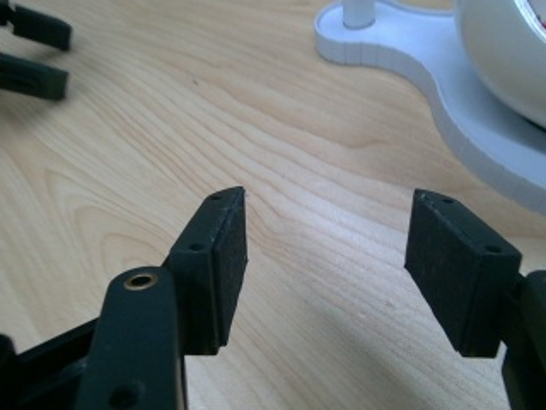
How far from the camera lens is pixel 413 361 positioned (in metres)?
0.127

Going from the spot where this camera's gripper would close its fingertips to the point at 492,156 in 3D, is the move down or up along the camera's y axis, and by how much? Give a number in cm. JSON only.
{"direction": "up", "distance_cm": 2.7}

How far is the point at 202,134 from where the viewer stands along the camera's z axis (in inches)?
8.79

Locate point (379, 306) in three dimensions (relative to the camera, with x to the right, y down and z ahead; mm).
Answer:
(41, 39, 141)

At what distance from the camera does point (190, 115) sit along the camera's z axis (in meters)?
0.236

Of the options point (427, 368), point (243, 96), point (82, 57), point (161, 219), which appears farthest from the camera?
point (82, 57)

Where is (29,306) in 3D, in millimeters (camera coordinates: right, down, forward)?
(-112, 47, 178)

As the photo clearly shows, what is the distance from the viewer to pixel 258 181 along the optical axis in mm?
192

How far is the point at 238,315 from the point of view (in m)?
0.152

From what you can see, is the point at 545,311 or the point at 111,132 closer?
the point at 545,311

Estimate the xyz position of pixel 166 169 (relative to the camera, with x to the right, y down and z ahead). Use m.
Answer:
(-0.059, -0.020, 0.212)

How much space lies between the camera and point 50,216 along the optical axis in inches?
8.30

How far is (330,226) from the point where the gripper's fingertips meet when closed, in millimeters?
56

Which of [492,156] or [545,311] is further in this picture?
[492,156]

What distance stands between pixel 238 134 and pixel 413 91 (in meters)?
0.103

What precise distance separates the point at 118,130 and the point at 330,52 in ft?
0.472

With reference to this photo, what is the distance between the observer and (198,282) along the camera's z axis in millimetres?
75

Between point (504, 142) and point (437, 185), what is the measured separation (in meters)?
0.033

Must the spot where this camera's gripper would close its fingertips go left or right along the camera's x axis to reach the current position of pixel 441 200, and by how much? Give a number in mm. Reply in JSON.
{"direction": "right", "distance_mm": 27}

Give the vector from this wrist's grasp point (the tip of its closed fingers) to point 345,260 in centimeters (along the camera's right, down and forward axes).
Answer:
(1.4, 1.7, 4.4)

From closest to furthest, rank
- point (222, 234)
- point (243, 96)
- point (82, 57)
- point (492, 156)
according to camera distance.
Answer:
1. point (222, 234)
2. point (492, 156)
3. point (243, 96)
4. point (82, 57)

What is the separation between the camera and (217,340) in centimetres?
7.9

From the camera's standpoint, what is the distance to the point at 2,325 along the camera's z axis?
176 mm

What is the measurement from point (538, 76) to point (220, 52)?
0.212m

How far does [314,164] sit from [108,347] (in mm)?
148

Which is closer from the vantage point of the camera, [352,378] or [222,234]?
[222,234]

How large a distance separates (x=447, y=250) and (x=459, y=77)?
0.139 m
